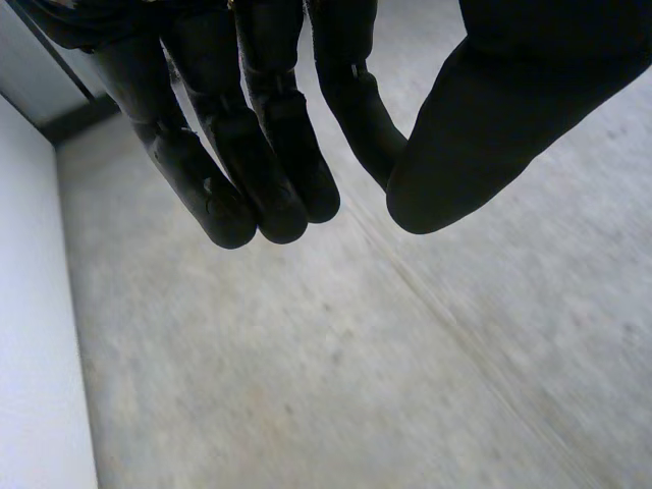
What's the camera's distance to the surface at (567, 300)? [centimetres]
58 cm

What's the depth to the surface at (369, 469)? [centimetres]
54 cm

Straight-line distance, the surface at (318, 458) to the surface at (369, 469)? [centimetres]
7 cm

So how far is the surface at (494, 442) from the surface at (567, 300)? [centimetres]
23 cm

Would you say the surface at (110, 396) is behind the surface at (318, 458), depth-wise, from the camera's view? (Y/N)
Y

